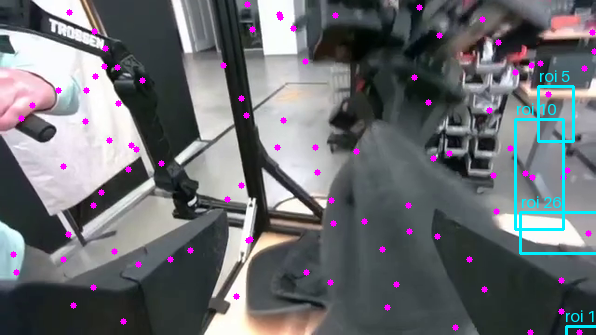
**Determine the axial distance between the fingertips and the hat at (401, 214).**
0.045m

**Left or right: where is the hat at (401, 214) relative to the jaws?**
right

